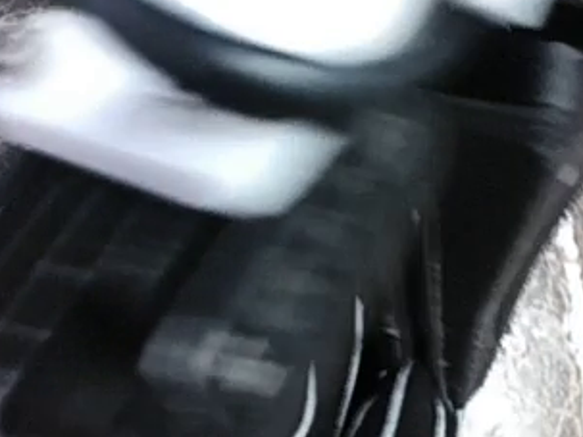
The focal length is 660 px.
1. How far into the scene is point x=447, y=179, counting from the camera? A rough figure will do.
0.10 m
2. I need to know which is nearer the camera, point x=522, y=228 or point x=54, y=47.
point x=54, y=47
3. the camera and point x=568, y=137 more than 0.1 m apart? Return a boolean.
false
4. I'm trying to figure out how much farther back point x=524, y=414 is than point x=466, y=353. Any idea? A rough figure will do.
0.04 m
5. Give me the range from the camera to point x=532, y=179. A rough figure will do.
0.09 m
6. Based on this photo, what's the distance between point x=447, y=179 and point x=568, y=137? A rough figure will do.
0.02 m
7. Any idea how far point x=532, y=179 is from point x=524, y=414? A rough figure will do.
0.09 m
